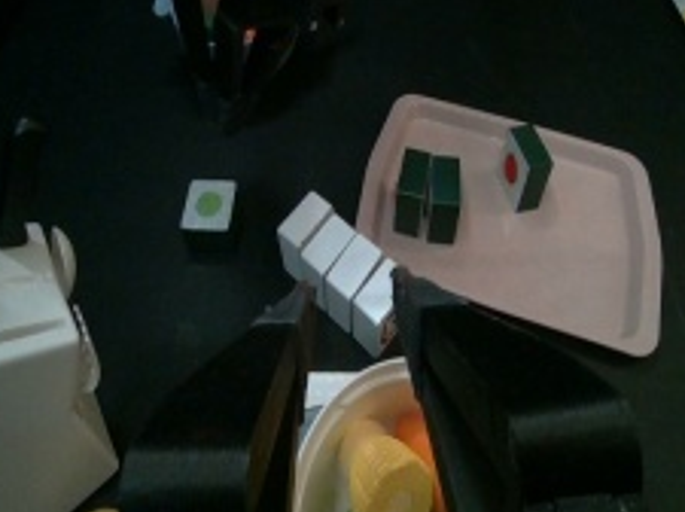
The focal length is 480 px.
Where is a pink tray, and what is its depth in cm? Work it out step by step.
Position in the image: (564, 257)
Edge pixels: (371, 165), (662, 265)
Apparent span = √((662 - 371)² + (265 - 165)²) = 308 px
Actual span ≈ 24.4 cm
Depth = focal length × actual span / apparent span = 480 × 24.4 / 308 = 38.0 cm
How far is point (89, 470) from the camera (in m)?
0.29
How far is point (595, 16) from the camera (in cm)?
54.6
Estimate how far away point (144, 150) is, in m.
0.46
